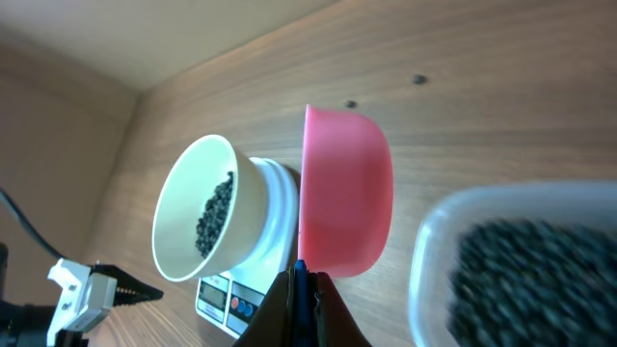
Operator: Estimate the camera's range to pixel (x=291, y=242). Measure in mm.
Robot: 358 mm
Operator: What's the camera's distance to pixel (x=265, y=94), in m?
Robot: 0.506 m
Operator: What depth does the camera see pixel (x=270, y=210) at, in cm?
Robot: 35.1 cm
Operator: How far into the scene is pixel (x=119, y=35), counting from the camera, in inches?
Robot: 26.7 in
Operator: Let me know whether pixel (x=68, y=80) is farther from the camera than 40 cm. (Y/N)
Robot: Y
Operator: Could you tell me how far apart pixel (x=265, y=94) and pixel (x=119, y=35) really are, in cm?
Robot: 42.2 cm
